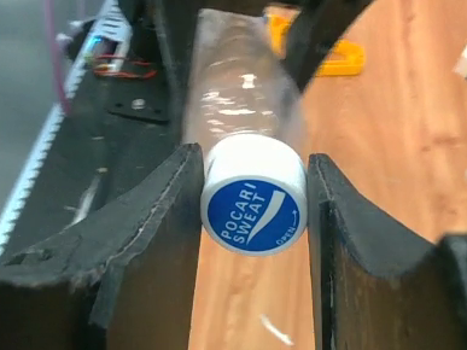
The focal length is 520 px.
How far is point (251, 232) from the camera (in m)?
0.13
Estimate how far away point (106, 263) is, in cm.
6.9
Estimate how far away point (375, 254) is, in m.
0.07
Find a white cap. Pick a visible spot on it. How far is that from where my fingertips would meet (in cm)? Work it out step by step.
Where the fingertips would meet: at (255, 161), depth ≈ 14.9 cm
White cap: at (254, 188), depth ≈ 12.9 cm
Ahead = object depth - fingertip depth = 12.9 - 14.9 = -2.0 cm
Right of the fingertips ≈ 0.0 cm
Down from the fingertips ≈ 0.4 cm
Straight-line distance = √(ahead² + right² + down²) = √((-2.0)² + 0.0² + 0.4²) = 2.0 cm
